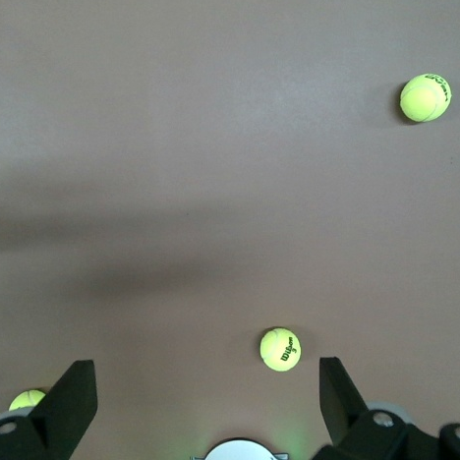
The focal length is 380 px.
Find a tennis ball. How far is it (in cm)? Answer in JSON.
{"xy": [426, 95], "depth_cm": 53.1}
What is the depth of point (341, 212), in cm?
62.6
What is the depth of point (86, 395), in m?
0.141
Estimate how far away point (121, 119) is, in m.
0.603
